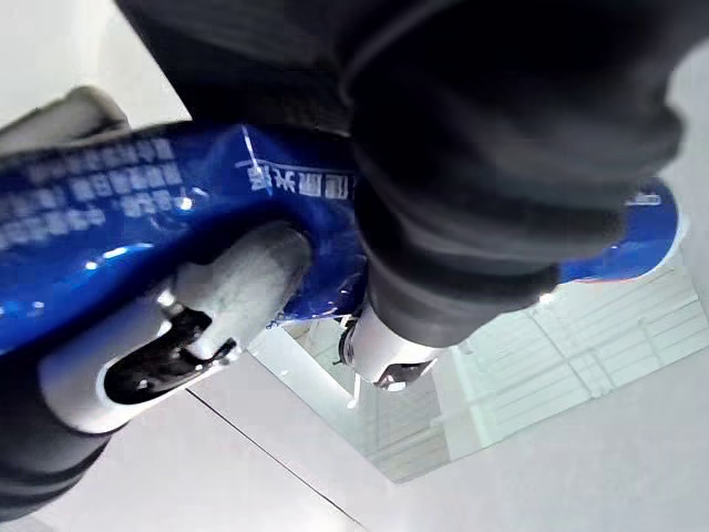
The scene depth at the blue tube @ (101, 212) is 54 mm.
The spot at (439, 334) sits 85 mm from the camera.
Checking the spot at (213, 32) against the spot at (619, 489), the one with less depth is the spot at (213, 32).
The blue tube @ (101, 212) and the spot at (69, 441) sit about 48 mm from each other.
The spot at (619, 489) lies at a distance from the spot at (226, 51) of about 801 mm.
The nearer to the camera, of the spot at (52, 336) and the spot at (369, 292), is the spot at (52, 336).
Along the camera's viewing axis, the spot at (69, 441) is 67 mm out.
The range from the camera to the spot at (226, 51) is 64 mm.
